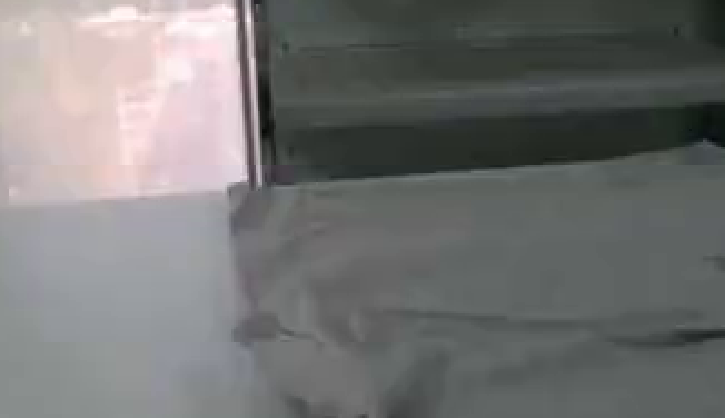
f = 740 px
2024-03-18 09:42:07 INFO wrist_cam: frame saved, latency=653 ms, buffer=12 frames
In this image, is the cloth seen at 619,336 over 0.4m away from the camera? No.
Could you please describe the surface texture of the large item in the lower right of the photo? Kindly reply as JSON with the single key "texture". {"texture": "wrinkled and creased"}
Check whether the distance from the camera to the spot at pixel 608,90 exceeds 0.6m. Yes.
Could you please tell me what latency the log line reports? The log line reports a latency of 653 ms.
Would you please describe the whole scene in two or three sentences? A wrinkled grey cloth covers the lower right of this blurry view, next to a smooth, pale surface at the lower left. Behind the cloth is a dark area with horizontal edges, like shelving. A thin upright strip separates that area from a bright, pinkish patch at the upper left.
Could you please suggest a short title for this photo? Rumpled Grey Cloth Before Dark Ledges
